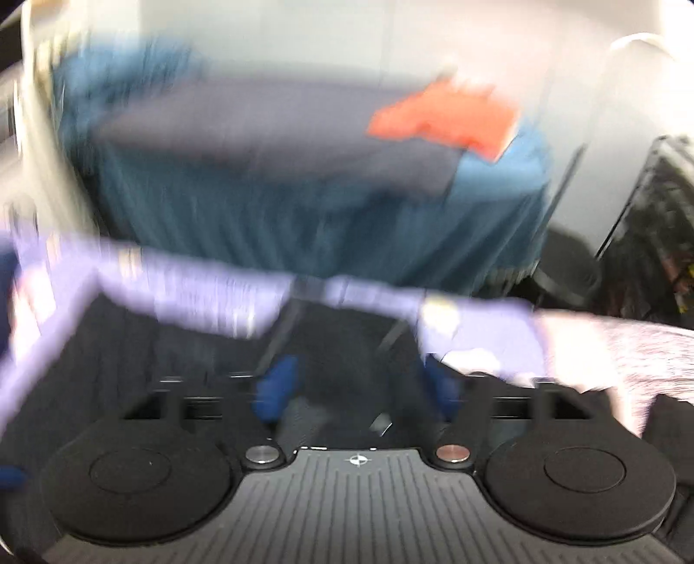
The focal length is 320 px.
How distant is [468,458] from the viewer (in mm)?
54

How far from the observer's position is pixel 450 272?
70.0 centimetres

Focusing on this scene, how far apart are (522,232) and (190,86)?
4.575 ft

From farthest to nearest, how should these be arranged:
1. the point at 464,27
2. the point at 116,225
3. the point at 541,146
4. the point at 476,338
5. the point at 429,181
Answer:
the point at 116,225 → the point at 464,27 → the point at 541,146 → the point at 429,181 → the point at 476,338

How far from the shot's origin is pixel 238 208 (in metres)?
0.77

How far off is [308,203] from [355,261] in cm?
15.9

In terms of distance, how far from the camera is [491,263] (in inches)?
27.09

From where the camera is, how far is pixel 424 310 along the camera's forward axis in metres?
0.34

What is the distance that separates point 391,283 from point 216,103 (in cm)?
79.6

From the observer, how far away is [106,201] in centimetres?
102.5

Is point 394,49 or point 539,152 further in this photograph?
point 394,49

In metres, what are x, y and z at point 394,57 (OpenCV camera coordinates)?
(0.146, -0.829, 0.997)

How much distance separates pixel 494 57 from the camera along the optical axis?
84.4cm

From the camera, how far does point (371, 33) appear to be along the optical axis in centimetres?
96.3

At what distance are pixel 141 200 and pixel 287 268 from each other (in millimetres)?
643

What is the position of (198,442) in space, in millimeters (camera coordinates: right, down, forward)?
(-32, 33, 55)

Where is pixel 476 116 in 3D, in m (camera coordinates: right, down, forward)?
(0.249, -0.336, 0.573)

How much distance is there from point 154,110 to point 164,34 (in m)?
1.04

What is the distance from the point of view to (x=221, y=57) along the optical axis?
1.26 metres

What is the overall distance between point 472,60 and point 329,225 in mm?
826

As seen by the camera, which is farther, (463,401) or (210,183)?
(210,183)

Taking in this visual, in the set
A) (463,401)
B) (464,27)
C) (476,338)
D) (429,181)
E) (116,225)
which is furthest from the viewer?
(116,225)

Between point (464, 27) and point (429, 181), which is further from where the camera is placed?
point (464, 27)
